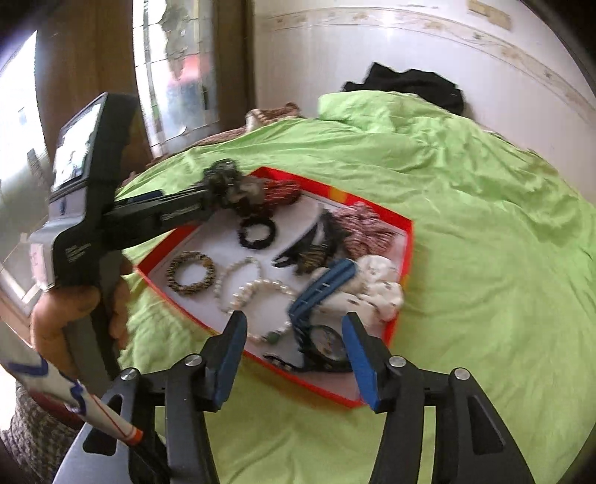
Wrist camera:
Query: How far does the black scrunchie at (253,220) sit from the shallow red-rimmed box at (394,219)?
Result: 204 mm
Query: What's the minimum gripper opening that fits around the black scrunchie at (253,220)?
Result: 49 mm
